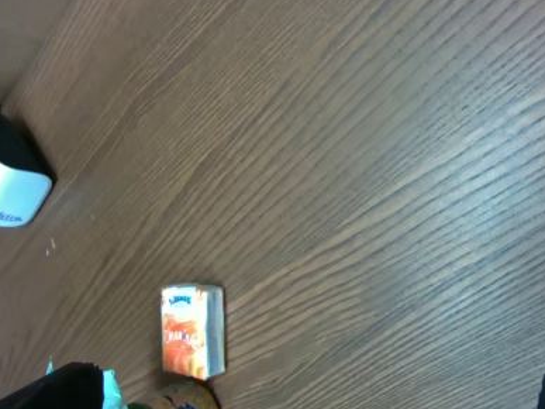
From the tips of the fingers, how far is it to the orange packet at pixel 193,351, in centimeters? Roughly is fine. Just the number. 32
